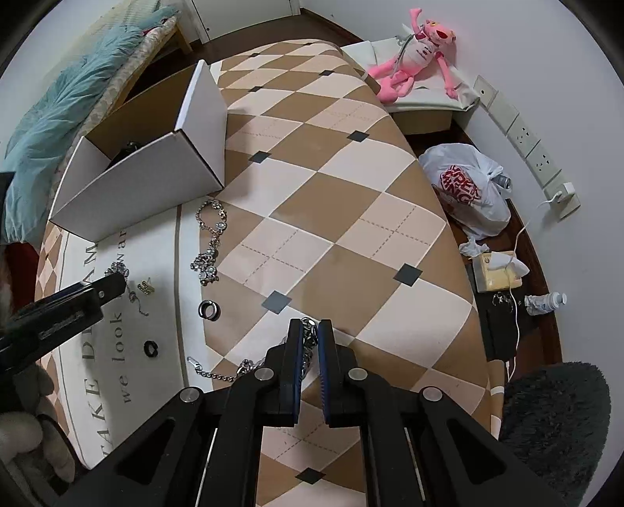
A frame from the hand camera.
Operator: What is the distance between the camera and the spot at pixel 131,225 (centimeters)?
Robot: 18.6
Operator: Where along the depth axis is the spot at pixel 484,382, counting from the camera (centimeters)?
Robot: 11.3
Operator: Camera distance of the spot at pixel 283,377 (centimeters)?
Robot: 7.2
